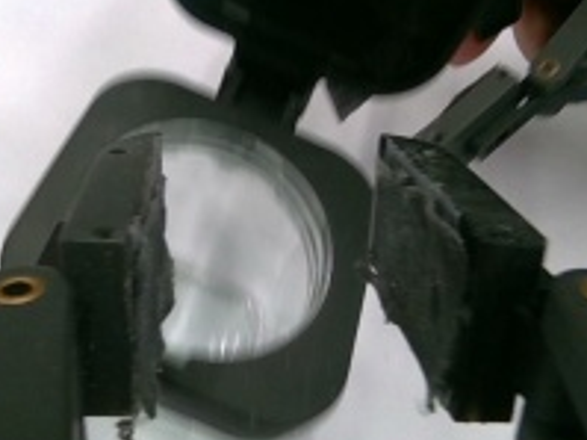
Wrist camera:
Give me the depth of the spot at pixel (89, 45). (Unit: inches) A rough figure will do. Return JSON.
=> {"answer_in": 10}
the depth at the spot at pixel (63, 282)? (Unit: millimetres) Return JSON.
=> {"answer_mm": 72}
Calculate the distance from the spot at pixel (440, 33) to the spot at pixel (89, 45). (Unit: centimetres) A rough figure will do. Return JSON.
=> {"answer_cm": 16}
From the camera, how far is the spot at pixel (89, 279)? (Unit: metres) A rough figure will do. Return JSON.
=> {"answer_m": 0.07}
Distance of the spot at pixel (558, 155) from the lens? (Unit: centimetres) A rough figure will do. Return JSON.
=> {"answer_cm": 33}
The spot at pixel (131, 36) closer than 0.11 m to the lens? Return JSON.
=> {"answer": false}
